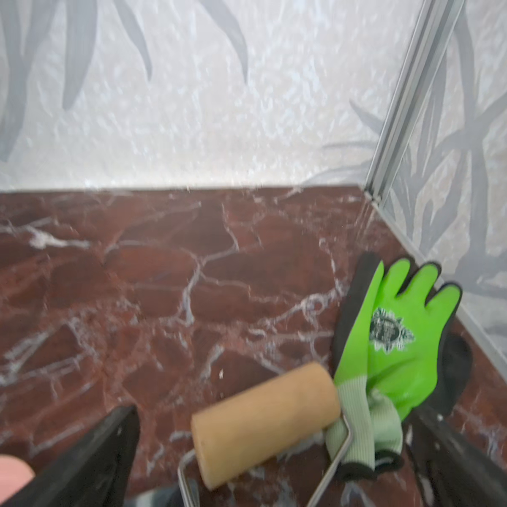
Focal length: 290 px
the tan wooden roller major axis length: 9.5 centimeters
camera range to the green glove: 25.6 centimeters
